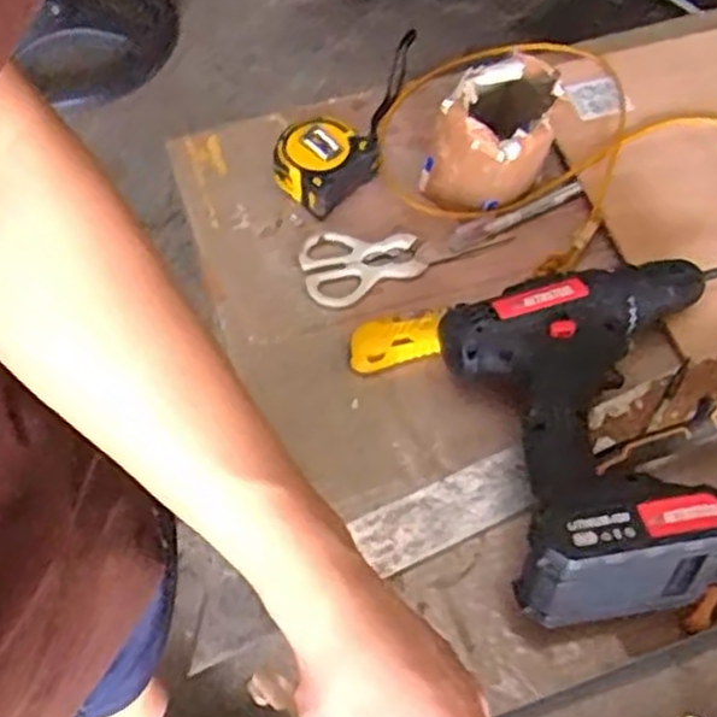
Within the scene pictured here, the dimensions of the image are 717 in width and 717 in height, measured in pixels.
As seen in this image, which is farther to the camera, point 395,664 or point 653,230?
point 653,230

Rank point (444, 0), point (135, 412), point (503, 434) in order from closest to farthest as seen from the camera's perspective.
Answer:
point (135, 412)
point (503, 434)
point (444, 0)

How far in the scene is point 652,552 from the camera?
0.42 m

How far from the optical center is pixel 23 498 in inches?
16.68

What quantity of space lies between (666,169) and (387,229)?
226 millimetres

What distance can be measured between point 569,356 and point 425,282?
131mm

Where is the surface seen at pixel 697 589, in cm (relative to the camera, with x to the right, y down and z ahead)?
(17.6, 11.9, 46.3)

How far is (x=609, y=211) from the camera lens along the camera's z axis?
0.64 m

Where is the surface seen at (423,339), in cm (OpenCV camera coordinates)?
(4.3, -1.4, 57.3)

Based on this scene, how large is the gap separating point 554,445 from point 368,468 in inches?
4.57

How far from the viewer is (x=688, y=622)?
0.49m

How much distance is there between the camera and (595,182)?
2.160 feet

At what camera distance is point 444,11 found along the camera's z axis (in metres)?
2.02

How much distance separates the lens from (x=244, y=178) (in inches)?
25.28

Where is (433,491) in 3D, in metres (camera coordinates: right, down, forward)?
(0.045, 0.079, 0.531)

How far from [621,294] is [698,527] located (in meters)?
0.17

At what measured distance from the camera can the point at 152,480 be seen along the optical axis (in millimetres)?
367

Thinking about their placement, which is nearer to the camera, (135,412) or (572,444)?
(135,412)

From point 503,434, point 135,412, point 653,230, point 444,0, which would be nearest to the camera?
point 135,412

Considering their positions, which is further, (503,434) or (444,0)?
(444,0)

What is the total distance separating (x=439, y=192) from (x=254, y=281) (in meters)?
0.15

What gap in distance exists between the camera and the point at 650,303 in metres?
0.56

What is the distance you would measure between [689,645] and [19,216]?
1.290 ft
